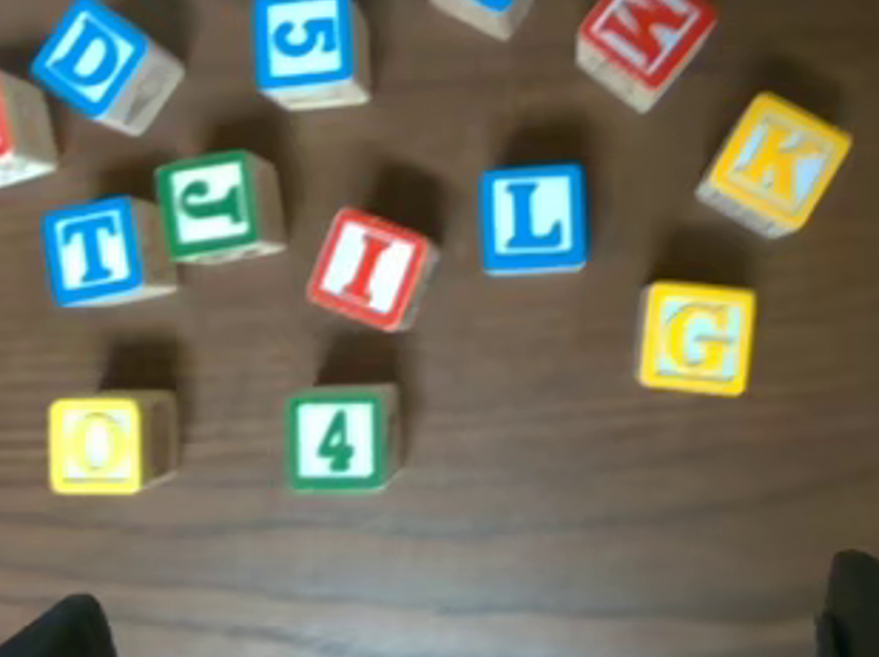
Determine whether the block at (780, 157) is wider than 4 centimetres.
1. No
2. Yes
1
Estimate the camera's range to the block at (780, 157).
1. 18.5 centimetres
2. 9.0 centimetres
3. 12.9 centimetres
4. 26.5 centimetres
4
